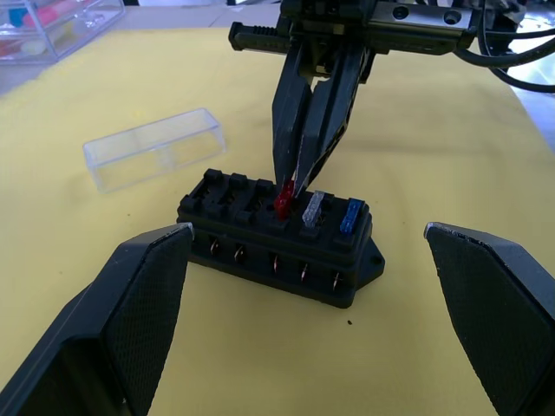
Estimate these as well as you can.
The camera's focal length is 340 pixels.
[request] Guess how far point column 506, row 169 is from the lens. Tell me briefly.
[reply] Looking through the camera, point column 506, row 169 is about 215 mm away.
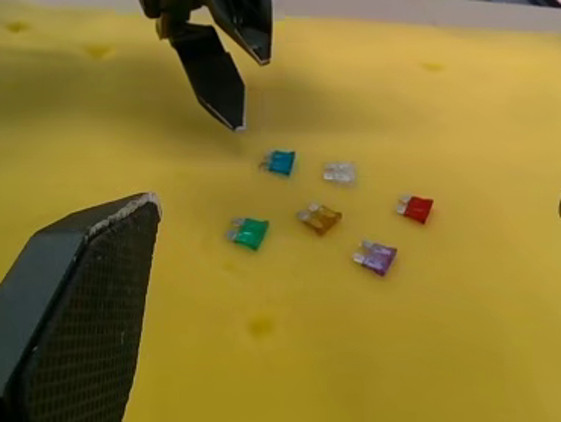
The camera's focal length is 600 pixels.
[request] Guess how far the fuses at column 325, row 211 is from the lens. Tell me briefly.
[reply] Looking through the camera, the fuses at column 325, row 211 is about 317 mm away.
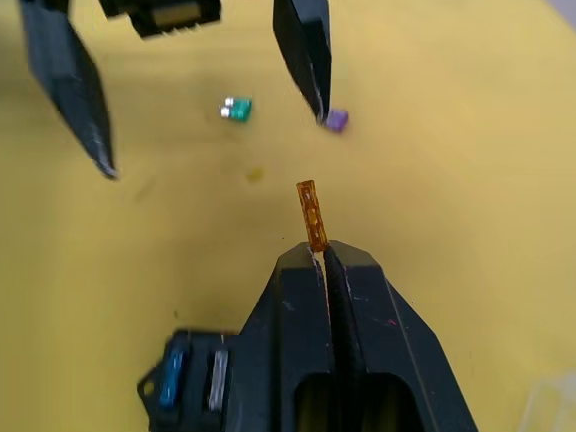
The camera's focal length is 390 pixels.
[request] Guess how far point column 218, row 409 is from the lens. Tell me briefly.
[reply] Looking through the camera, point column 218, row 409 is about 142 mm away.
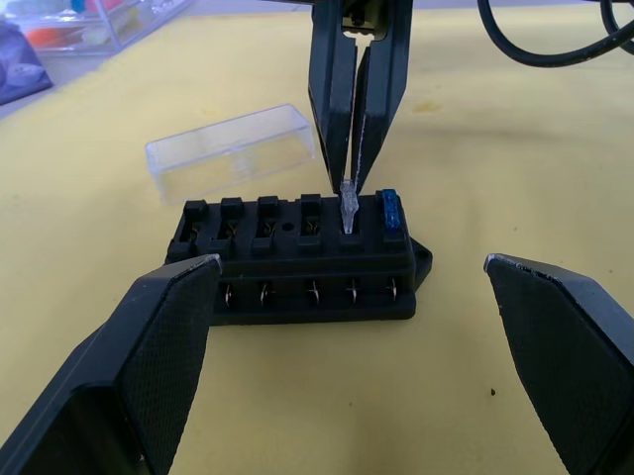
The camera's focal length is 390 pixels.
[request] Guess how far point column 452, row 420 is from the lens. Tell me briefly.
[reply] Looking through the camera, point column 452, row 420 is about 114 mm away.
